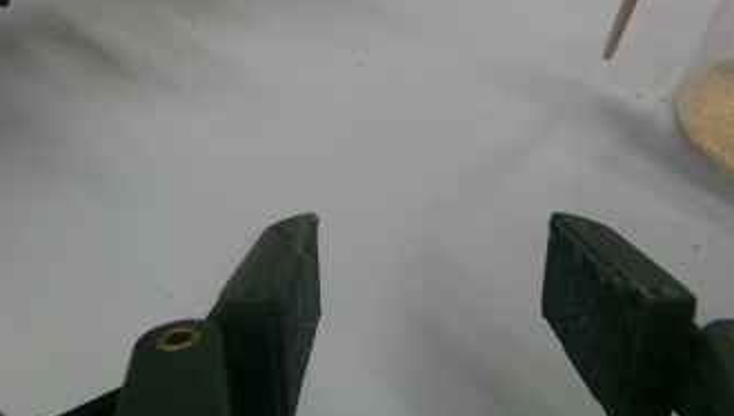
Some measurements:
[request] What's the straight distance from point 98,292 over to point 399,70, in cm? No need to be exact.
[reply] 16cm
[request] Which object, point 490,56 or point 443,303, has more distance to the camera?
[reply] Point 490,56
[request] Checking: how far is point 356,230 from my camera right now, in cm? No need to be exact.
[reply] 18cm
